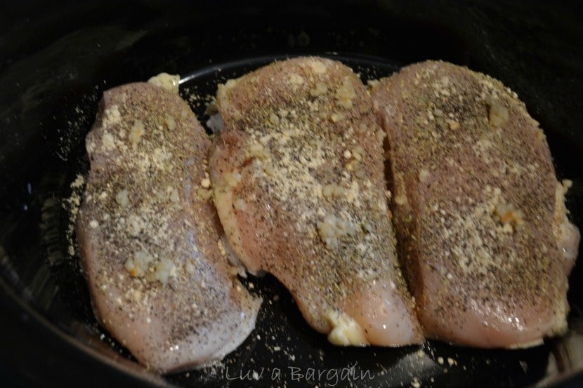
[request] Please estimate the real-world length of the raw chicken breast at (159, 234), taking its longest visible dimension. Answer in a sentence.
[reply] I'd put the raw chicken breast at (159, 234) at 15.4 centimetres.
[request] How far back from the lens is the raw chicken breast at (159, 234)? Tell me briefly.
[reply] 38.2 centimetres.
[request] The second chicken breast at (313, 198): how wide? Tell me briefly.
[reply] Somewhere near 9.0 centimetres.
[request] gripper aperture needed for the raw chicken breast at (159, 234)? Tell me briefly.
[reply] About 7.5 centimetres across.
